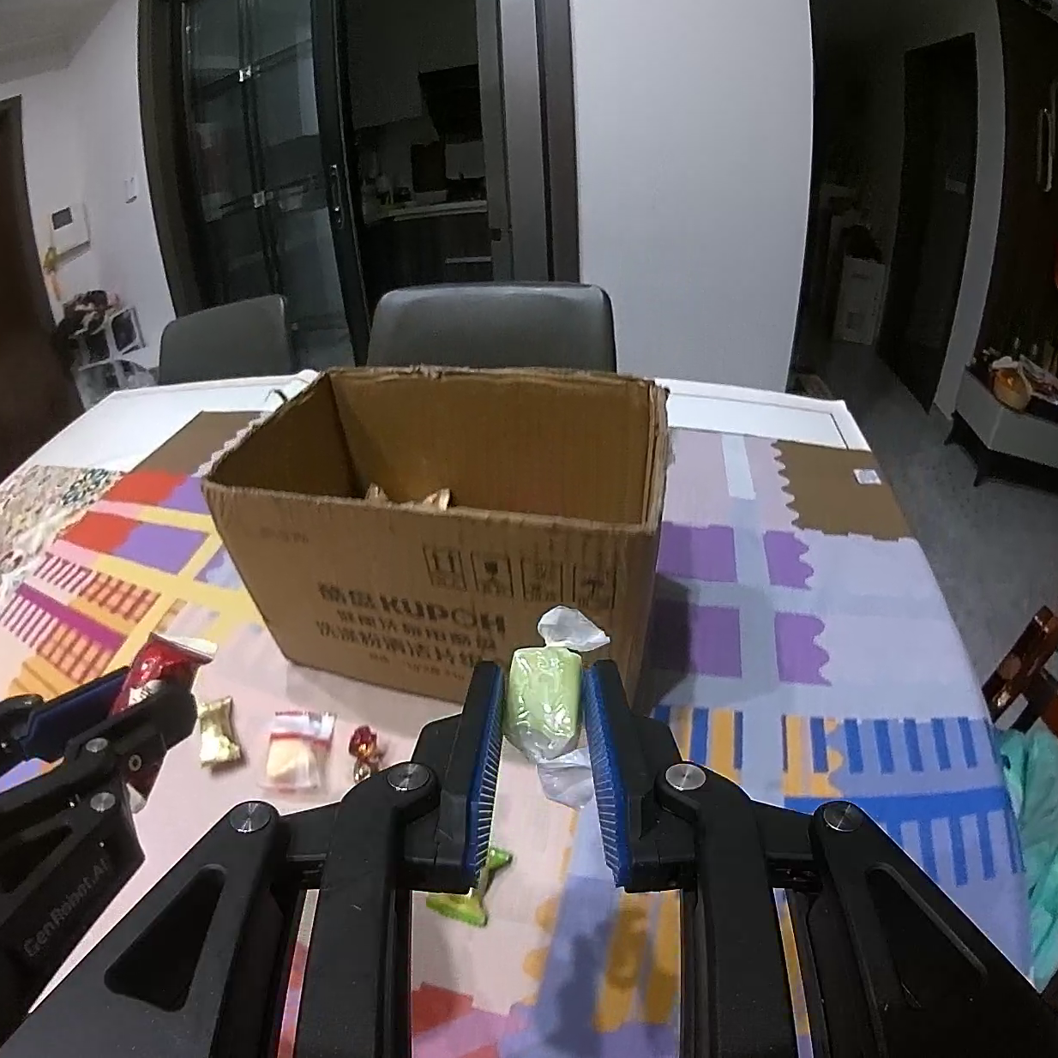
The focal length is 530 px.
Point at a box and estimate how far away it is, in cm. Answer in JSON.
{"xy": [441, 562], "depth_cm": 22.1}
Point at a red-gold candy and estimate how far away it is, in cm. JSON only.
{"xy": [366, 748], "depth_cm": 27.1}
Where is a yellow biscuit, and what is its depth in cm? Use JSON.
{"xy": [296, 750], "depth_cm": 26.9}
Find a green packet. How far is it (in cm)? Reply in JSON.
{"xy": [465, 908], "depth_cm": 20.5}
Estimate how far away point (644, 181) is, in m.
1.08
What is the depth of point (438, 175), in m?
3.05
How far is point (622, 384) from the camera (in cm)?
30.3
